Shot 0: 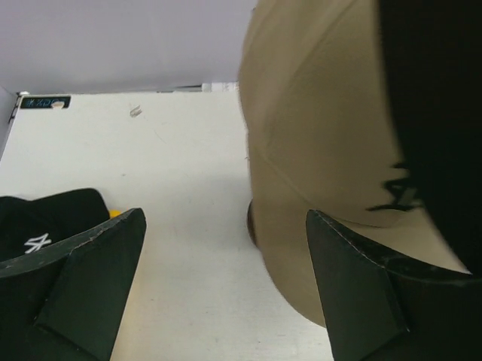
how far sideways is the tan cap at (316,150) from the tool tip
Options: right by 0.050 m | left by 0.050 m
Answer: right by 0.050 m
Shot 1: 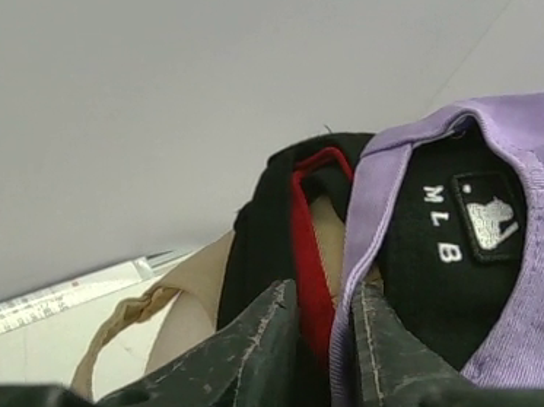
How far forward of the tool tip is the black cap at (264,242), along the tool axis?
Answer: 0.014 m
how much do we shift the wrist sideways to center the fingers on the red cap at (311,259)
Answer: left by 0.003 m
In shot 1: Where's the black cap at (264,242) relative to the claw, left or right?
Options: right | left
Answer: left
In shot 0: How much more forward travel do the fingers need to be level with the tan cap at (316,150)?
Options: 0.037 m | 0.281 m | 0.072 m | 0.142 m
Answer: 0.037 m
